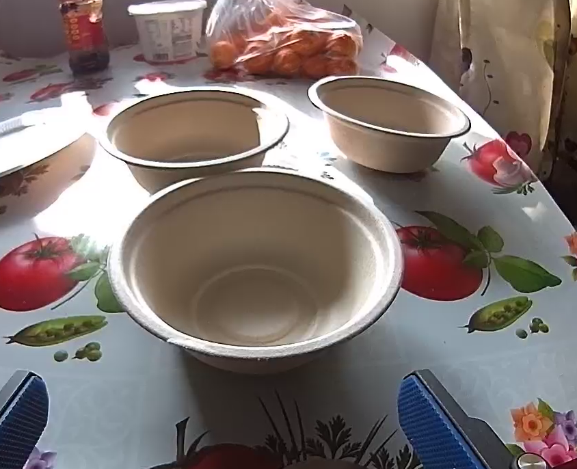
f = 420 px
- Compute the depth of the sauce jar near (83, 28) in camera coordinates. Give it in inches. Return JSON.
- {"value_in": 20.0}
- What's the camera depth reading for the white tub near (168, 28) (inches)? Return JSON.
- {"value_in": 21.2}
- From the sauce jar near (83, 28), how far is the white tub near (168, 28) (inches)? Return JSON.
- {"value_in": 5.0}
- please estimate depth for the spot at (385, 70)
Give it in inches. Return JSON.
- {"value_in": 21.1}
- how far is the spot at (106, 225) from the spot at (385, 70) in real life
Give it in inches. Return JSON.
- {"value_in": 17.1}
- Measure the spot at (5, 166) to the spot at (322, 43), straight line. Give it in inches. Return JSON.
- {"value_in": 15.4}
